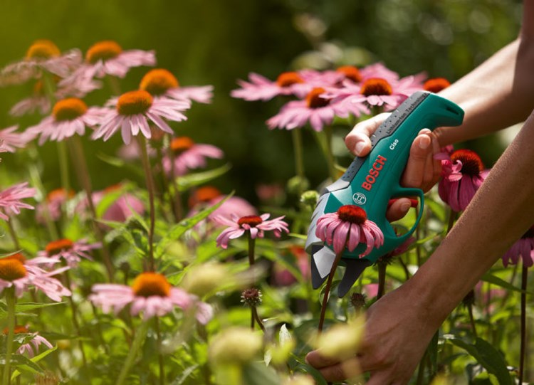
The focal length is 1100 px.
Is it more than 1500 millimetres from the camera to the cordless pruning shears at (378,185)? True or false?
False
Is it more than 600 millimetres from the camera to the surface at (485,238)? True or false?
True
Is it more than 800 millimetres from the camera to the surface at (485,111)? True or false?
True
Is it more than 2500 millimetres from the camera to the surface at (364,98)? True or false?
False
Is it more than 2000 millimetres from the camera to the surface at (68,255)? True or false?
False
